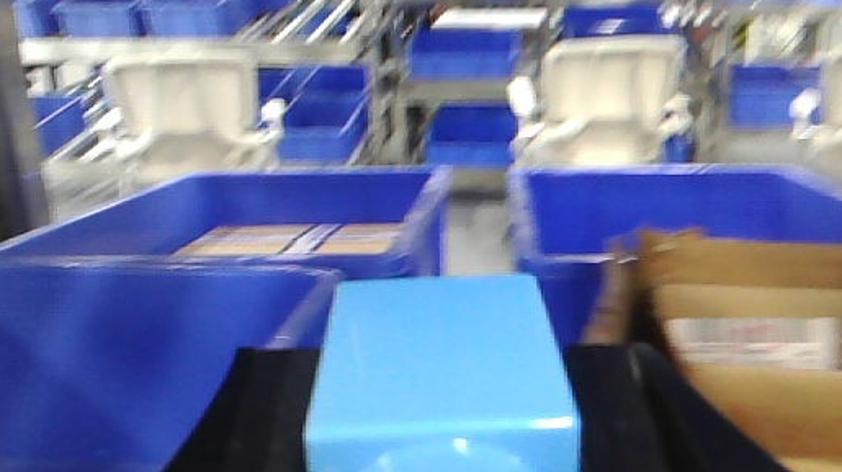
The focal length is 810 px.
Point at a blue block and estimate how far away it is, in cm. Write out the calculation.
Pixel: (442, 425)
Opposite edges: (306, 440), (577, 440)
Apparent span = 577 − 306 = 271 px
Real span ≈ 2.8 cm
Distance = focal length × real span ÷ apparent span = 810 × 2.8 ÷ 271 = 8.4 cm
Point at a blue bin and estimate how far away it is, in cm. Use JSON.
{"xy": [67, 376], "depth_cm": 60.3}
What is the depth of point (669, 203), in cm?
99.0
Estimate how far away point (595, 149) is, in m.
2.38
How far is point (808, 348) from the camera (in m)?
0.50
